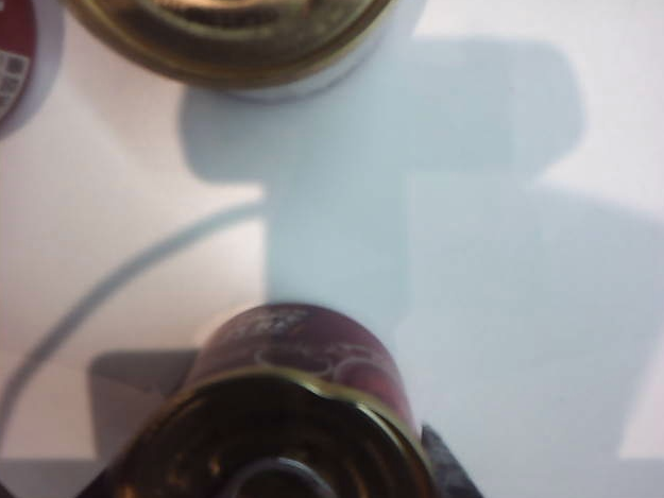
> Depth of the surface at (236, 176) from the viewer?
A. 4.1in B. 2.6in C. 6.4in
A
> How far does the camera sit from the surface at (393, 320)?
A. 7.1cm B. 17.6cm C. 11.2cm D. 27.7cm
C
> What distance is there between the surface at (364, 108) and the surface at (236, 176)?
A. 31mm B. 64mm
A
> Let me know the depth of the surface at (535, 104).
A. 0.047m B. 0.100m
B
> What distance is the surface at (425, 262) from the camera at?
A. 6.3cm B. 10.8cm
B
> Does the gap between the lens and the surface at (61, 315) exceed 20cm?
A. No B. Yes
A
